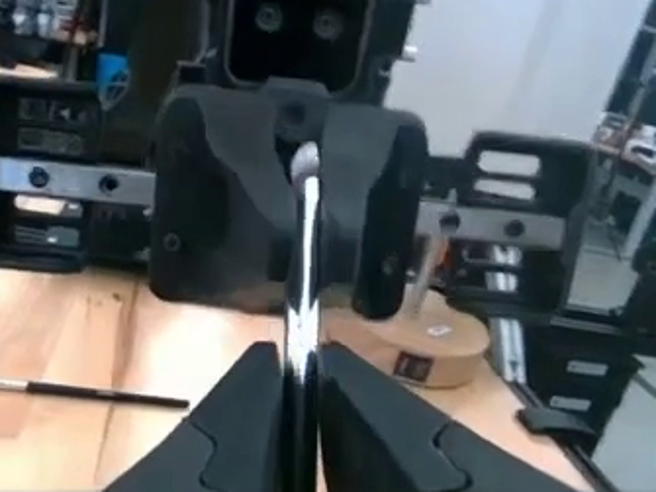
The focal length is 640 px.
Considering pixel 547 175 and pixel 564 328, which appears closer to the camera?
pixel 547 175

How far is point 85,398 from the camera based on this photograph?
38.4 cm

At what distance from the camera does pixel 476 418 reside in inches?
19.83

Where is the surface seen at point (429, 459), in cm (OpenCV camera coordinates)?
(1.0, 2.2, 6.7)

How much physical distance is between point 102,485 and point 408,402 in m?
0.292

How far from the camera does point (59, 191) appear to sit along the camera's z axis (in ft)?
0.540

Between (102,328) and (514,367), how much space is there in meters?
0.361

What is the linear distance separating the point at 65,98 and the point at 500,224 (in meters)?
0.127

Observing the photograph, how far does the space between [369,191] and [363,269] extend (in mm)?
22

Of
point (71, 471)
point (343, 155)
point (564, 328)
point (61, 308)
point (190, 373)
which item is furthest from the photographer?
point (564, 328)

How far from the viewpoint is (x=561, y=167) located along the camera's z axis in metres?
0.196

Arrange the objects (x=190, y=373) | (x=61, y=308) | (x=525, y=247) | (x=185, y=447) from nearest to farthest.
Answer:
(x=185, y=447) → (x=525, y=247) → (x=190, y=373) → (x=61, y=308)

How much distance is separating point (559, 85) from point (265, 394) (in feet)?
1.364

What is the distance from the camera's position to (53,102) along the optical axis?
16.8 cm

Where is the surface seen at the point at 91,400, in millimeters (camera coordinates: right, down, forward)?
(-151, 99, 386)

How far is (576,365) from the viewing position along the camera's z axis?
0.710 m

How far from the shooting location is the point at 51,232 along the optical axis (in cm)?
17.7

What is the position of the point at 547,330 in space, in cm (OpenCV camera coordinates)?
(22.5, 8.8, 69.2)

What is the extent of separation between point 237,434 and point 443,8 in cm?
44.4

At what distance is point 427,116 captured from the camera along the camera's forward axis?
0.479 meters

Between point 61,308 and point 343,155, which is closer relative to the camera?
point 343,155

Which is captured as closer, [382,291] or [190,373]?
[382,291]

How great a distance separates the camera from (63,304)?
0.494 m
